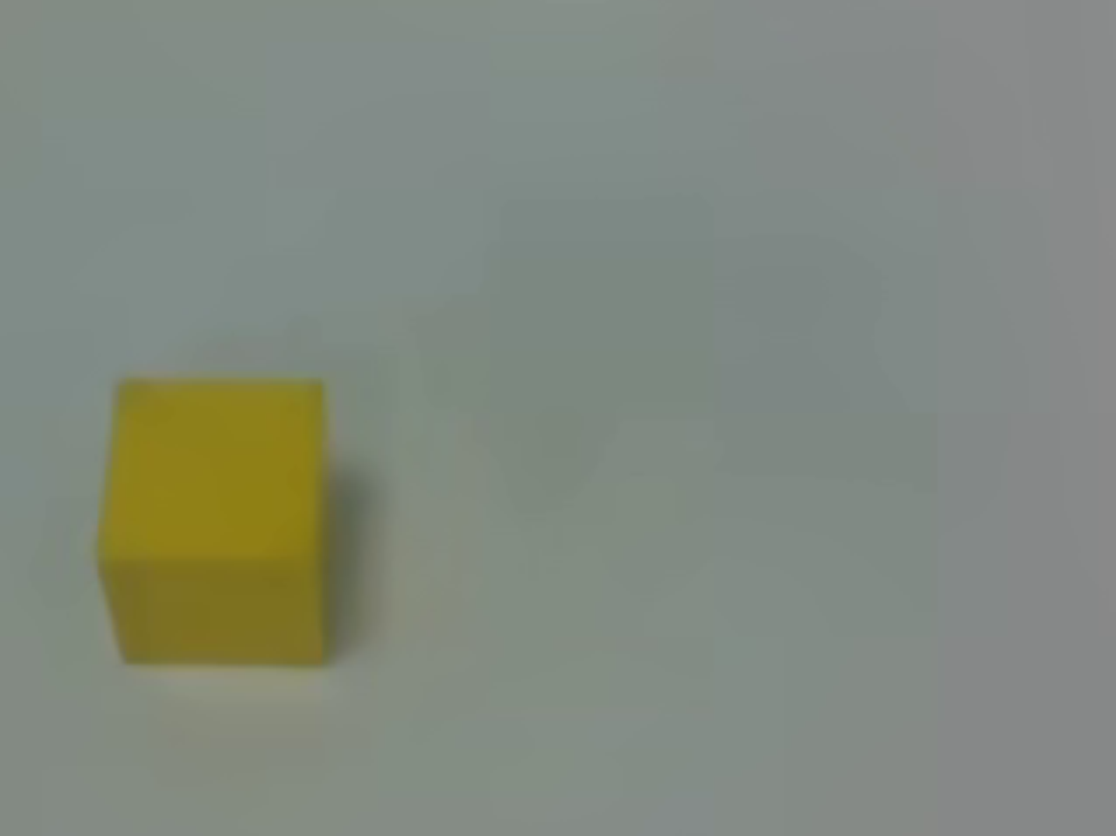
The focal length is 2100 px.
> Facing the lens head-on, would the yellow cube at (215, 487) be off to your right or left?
right
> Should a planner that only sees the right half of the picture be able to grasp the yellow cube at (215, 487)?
no
